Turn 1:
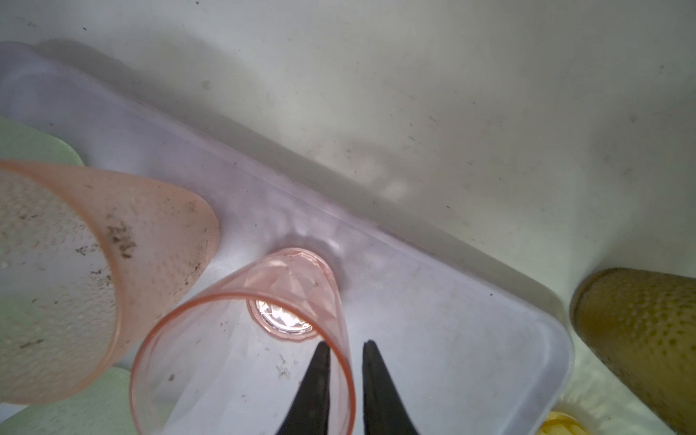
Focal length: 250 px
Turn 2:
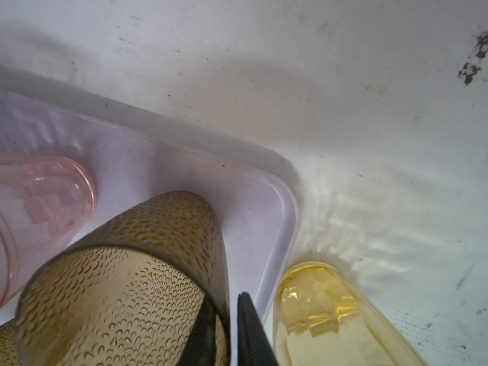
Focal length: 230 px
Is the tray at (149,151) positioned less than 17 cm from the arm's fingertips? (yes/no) Yes
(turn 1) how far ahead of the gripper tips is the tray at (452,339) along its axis 4.5 cm
